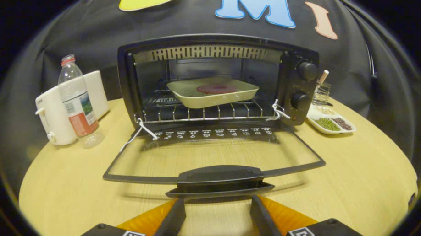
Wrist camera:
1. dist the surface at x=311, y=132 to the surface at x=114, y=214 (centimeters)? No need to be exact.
41
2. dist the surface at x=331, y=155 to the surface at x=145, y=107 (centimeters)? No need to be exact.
39
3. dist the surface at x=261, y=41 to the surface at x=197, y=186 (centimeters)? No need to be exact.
25
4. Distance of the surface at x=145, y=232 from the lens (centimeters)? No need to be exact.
6
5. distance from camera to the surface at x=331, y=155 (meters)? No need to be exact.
0.21
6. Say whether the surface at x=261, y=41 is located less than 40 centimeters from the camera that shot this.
yes
